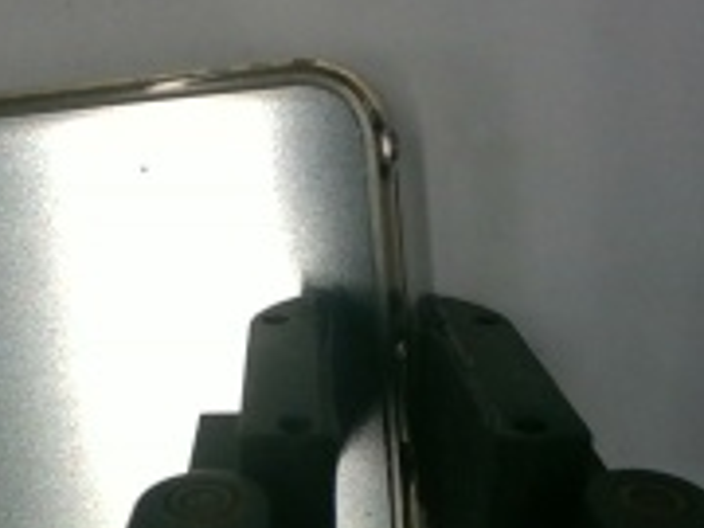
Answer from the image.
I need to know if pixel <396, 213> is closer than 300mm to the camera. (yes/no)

Yes.

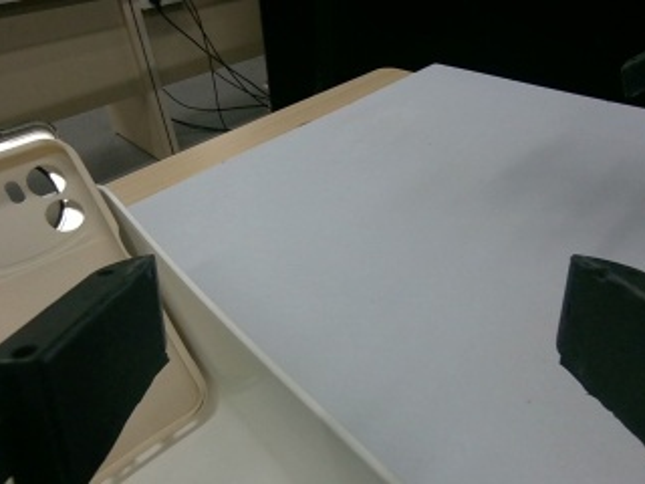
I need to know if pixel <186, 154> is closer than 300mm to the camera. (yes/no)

No.

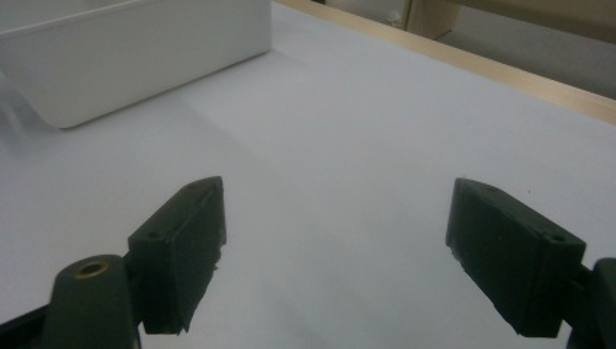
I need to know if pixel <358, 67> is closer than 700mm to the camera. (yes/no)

Yes.

